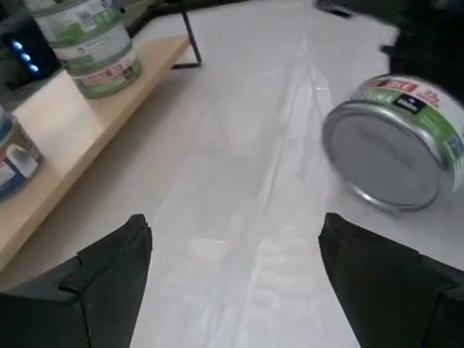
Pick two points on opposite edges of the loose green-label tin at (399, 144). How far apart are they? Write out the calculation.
Real size ≈ 8.5 cm
Edge pixels: (351, 189), (453, 97)
Size in the image = sqrt((453 - 351)^2 + (189 - 97)^2) = 137 px
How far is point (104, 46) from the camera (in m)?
0.336
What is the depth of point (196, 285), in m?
0.227
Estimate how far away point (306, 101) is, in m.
0.343
